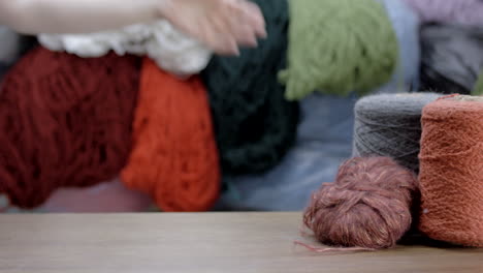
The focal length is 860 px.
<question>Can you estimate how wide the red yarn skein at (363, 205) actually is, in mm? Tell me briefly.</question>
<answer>About 120 mm, judging by the image.</answer>
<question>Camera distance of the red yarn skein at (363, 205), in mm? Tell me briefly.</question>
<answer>Its depth is about 882 mm.</answer>
